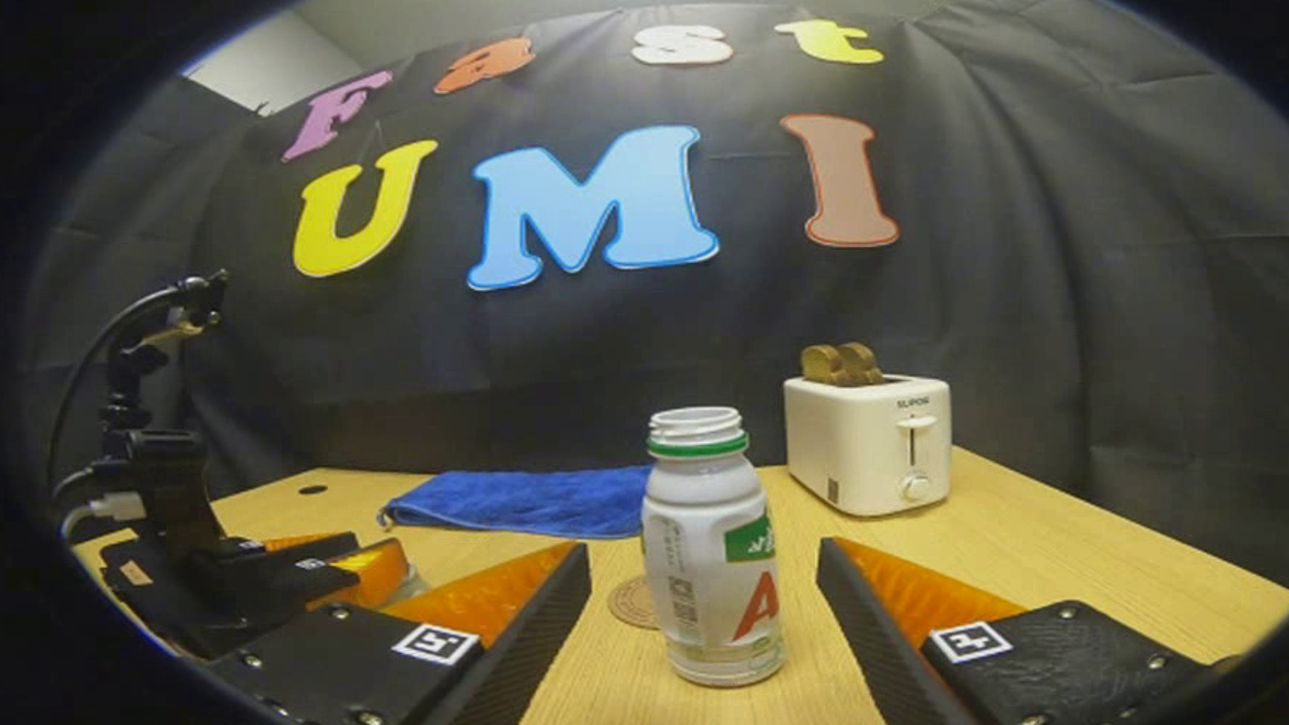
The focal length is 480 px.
<question>Does the bottle measure wider than 0.08 m across?</question>
<answer>nope</answer>
<question>how far the bottle at <710, 542> from the white toaster at <864, 431>
Give it in m. Roughly is fine.</question>
<answer>Around 0.26 m.</answer>
<question>What is the distance between the camera and the round coaster? Give it in m. Roughly is fine.</question>
<answer>0.31 m, roughly.</answer>
<question>The white toaster — depth? Give it in m. Roughly is fine.</question>
<answer>Approximately 0.40 m.</answer>
